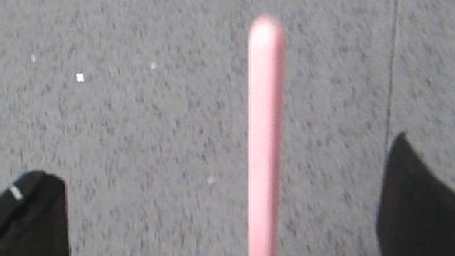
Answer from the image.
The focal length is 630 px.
(1) Q: fingertip offset to the pale pink chopstick in gripper frame? No need to be exact.
Solution: 1 cm to the right / 3 cm up / 0 cm back
